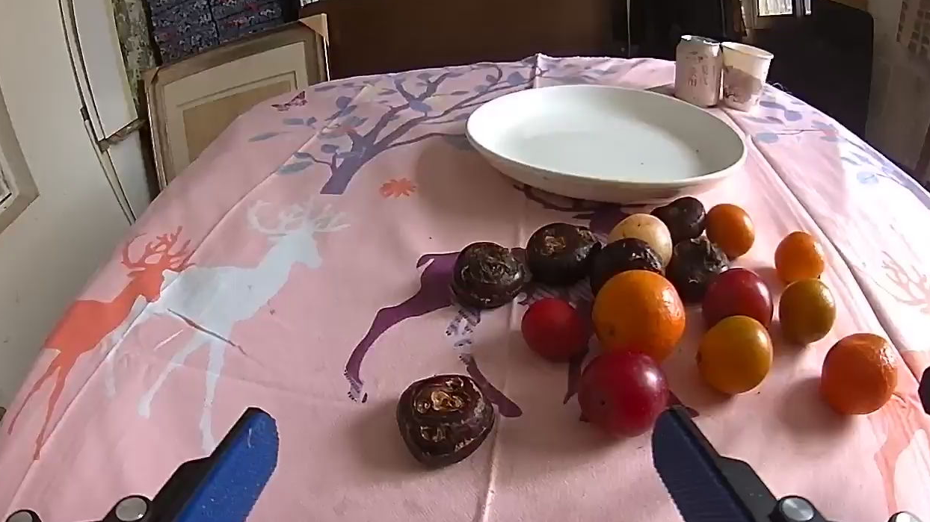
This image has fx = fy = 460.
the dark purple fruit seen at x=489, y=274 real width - 4.3 cm.
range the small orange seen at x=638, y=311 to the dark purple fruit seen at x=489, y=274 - 9.0 cm.
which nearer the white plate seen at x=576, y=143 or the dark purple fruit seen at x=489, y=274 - The dark purple fruit.
